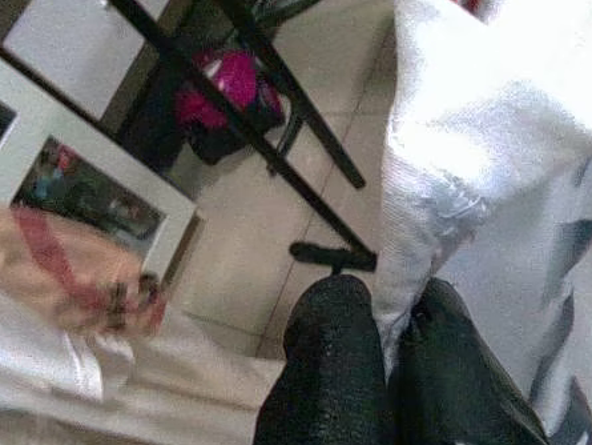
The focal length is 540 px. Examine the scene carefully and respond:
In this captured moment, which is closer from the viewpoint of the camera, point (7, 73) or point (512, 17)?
point (512, 17)

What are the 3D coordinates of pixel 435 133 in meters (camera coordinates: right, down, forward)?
(0.016, -0.010, 0.062)

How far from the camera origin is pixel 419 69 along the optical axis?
6.3 cm

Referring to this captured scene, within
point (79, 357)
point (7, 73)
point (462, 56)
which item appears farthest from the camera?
point (7, 73)

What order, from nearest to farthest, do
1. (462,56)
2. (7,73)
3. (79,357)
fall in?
1. (462,56)
2. (79,357)
3. (7,73)

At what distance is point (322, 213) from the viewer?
0.865 meters

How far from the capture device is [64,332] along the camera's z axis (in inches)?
15.77

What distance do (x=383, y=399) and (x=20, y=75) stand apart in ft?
3.476

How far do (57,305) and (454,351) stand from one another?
390 mm

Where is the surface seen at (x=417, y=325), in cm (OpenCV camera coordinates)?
(1.6, 1.3, 6.9)

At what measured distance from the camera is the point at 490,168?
0.063 metres

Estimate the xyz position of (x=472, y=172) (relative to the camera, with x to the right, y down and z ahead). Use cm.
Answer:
(2.1, -0.6, 6.3)

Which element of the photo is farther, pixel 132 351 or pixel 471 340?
pixel 132 351

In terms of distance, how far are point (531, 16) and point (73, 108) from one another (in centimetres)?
113.5

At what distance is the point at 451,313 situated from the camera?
0.071 metres

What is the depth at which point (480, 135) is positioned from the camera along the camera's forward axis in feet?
0.202

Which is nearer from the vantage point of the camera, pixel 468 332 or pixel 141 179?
pixel 468 332

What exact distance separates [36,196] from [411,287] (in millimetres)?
1096

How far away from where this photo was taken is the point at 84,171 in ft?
3.622

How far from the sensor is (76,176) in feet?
3.602

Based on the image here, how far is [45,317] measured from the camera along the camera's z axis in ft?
1.307
